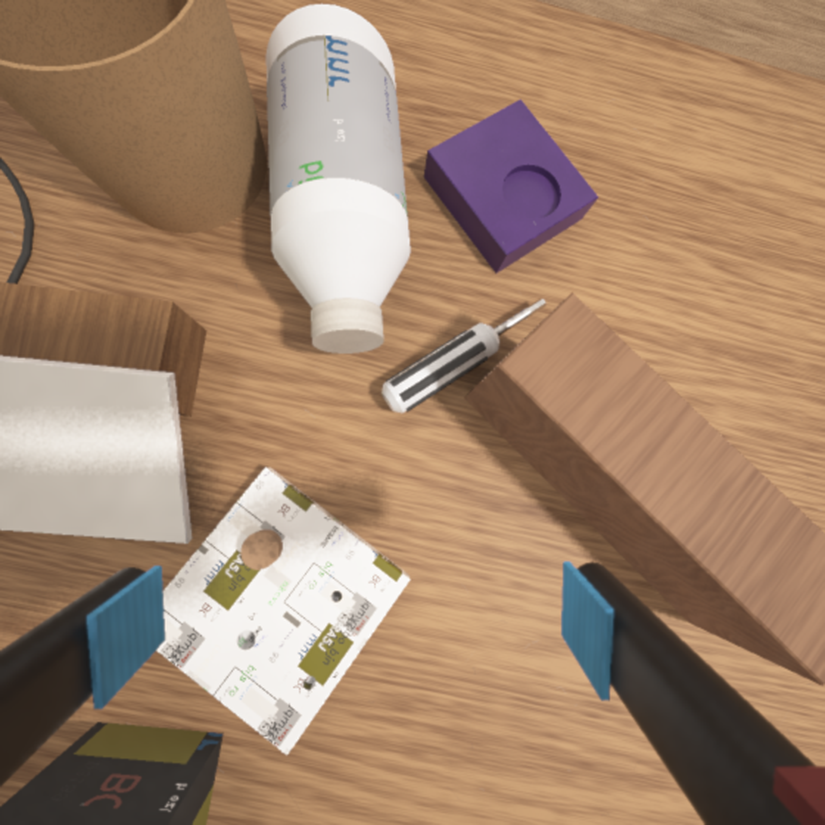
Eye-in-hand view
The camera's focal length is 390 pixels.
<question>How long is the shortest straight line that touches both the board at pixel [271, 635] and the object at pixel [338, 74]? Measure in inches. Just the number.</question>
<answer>2</answer>
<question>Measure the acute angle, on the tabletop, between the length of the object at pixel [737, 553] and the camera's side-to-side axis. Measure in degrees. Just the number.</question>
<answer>45</answer>
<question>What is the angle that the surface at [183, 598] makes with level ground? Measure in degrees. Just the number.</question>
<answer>0</answer>
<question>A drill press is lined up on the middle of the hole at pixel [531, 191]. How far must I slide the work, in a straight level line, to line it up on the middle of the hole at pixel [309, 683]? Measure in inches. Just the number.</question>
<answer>10</answer>
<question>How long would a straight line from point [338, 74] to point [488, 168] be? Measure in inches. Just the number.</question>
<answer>3</answer>
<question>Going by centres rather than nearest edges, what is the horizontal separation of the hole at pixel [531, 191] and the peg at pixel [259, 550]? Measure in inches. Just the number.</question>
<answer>8</answer>
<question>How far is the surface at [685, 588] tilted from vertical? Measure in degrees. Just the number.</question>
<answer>0</answer>
